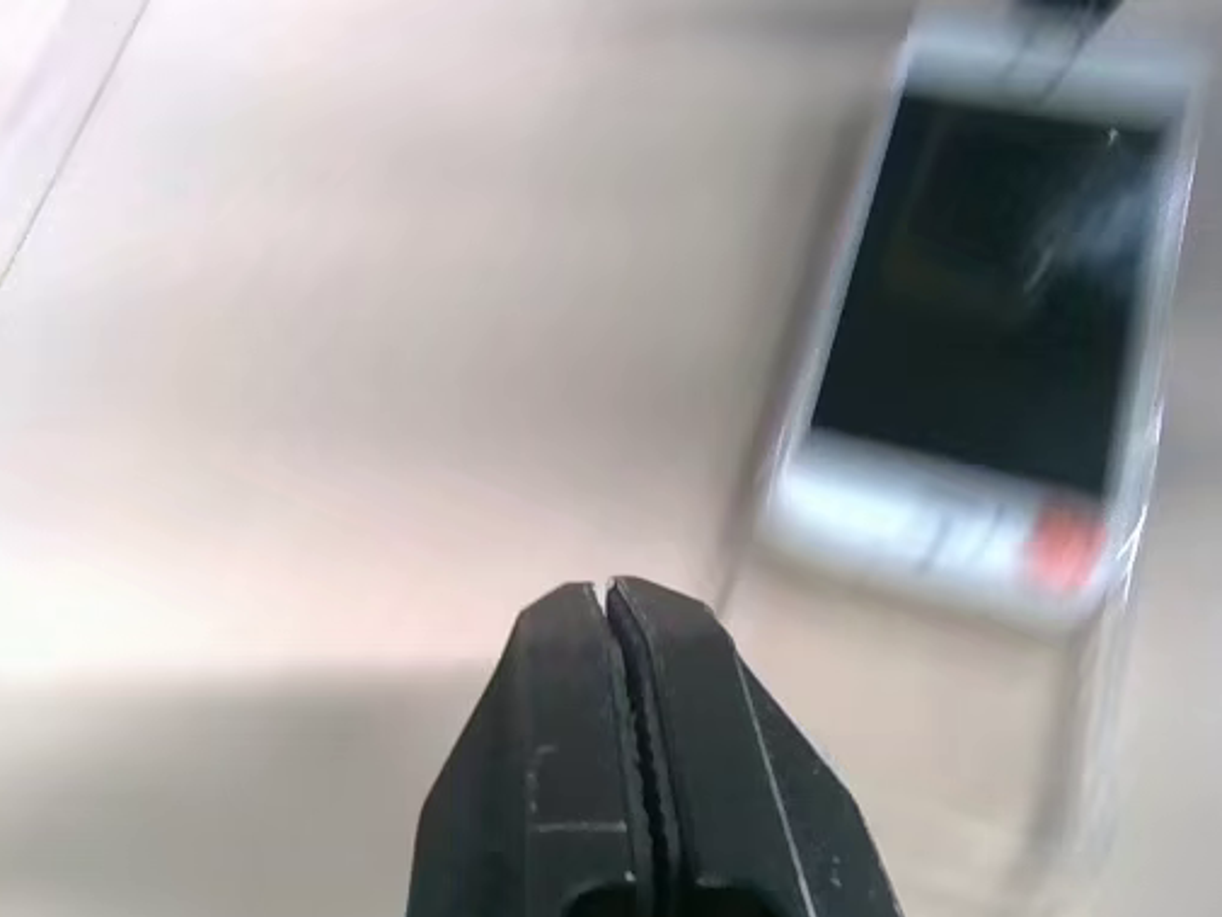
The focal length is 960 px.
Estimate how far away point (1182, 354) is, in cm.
16.5
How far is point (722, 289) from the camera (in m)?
0.183
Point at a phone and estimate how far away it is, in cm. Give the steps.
Location: (964, 453)
Opposite edges: (833, 266), (1160, 352)
Size in the image = √((1160 - 833)² + (352 - 266)²) = 338 px
Physical size ≈ 5.8 cm
Distance = focal length × physical size / size in the image = 960 × 5.8 / 338 = 16.5 cm
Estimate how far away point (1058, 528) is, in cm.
15.2
